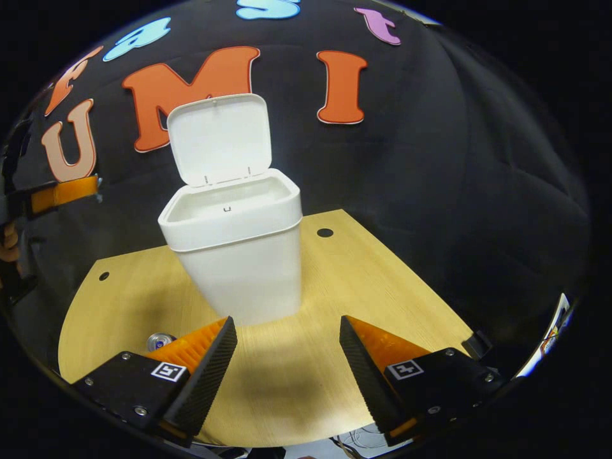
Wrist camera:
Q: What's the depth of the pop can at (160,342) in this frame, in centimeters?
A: Its depth is about 21.3 centimeters.
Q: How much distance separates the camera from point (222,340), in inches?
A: About 4.2 inches from the camera.
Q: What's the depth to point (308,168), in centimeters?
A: Around 61.4 centimeters.
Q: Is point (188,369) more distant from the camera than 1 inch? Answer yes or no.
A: Yes
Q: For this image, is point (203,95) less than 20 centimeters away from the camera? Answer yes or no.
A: No
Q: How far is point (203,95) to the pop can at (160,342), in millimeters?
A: My estimate is 599 millimeters.
